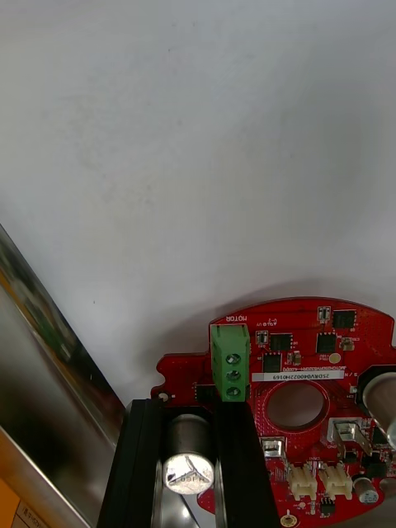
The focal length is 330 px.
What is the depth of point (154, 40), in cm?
7.9
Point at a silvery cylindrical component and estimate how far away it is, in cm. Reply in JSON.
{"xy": [189, 448], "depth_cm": 8.8}
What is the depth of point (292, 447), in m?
0.114
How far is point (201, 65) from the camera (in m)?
0.082
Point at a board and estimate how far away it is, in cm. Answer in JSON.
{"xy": [330, 347], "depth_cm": 10.4}
